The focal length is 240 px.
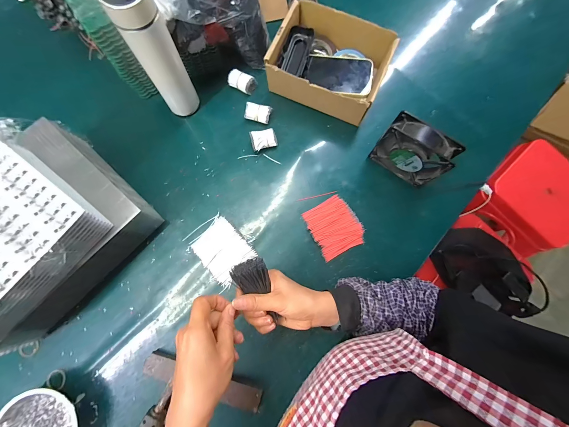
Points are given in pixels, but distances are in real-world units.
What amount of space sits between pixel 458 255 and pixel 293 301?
56.7 centimetres

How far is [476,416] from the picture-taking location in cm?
17.5

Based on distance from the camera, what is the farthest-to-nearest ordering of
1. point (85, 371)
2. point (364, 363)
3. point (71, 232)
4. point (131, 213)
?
1. point (85, 371)
2. point (131, 213)
3. point (71, 232)
4. point (364, 363)

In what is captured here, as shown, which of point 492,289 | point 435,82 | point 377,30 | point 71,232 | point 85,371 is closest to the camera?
point 71,232

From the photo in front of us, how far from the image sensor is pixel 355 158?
0.506 meters

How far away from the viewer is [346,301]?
342 millimetres

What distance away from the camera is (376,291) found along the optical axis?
35.7 cm

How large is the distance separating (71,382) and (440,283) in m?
0.858

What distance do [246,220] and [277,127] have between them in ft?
0.698

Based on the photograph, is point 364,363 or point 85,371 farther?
point 85,371

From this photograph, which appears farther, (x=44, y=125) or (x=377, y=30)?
(x=377, y=30)

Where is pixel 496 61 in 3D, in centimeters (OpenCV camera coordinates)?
(50.5, -36.3, 57.2)

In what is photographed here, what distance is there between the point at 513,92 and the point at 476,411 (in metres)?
0.694

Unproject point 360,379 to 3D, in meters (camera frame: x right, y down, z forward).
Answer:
(0.074, 0.161, 0.231)

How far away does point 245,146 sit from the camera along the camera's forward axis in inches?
20.10

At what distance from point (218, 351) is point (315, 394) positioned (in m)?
0.116

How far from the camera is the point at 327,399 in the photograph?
0.244 m

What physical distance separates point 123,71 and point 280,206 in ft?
1.286

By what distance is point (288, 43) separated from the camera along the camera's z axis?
49.1 cm

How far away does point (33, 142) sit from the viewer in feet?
1.292

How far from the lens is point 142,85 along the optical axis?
49.1cm

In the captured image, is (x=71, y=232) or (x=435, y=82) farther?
(x=435, y=82)

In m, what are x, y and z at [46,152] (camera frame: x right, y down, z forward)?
(-0.390, -0.100, 0.393)
